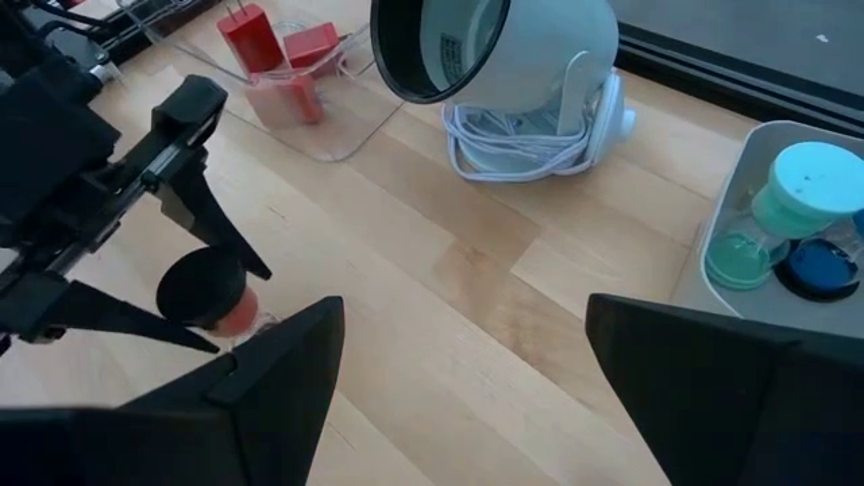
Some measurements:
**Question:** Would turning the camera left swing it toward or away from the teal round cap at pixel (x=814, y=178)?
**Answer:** away from

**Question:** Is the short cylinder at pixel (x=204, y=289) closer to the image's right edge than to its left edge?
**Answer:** no

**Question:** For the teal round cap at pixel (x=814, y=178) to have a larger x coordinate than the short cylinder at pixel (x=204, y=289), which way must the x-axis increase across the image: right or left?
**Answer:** right

